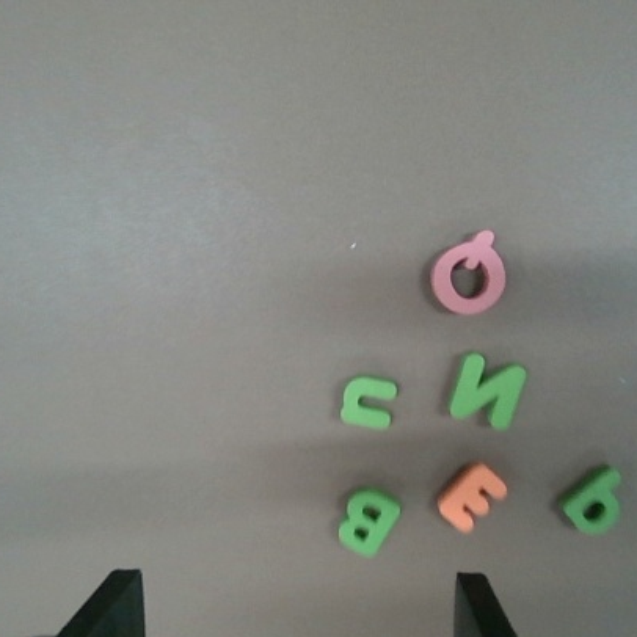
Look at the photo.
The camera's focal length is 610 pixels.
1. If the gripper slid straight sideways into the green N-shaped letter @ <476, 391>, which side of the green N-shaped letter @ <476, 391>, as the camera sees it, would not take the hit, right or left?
right
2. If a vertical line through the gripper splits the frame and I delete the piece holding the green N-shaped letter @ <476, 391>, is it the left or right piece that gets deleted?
right
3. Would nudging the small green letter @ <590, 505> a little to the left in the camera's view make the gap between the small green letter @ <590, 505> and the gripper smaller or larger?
smaller
